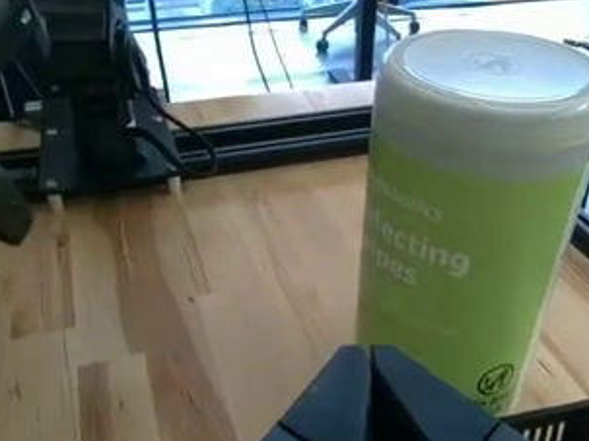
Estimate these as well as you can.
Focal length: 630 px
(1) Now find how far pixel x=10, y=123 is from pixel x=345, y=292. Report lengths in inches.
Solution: 17 in
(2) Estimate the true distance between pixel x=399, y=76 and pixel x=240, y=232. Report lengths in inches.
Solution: 12 in
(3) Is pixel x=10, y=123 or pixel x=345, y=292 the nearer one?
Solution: Pixel x=345, y=292
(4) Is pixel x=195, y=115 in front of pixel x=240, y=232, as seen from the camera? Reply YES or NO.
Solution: NO
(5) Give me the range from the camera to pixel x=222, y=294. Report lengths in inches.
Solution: 19 in
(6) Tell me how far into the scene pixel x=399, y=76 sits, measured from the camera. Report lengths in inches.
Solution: 11 in
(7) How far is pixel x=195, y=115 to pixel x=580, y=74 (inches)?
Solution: 20 in
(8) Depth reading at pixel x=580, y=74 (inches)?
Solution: 11 in
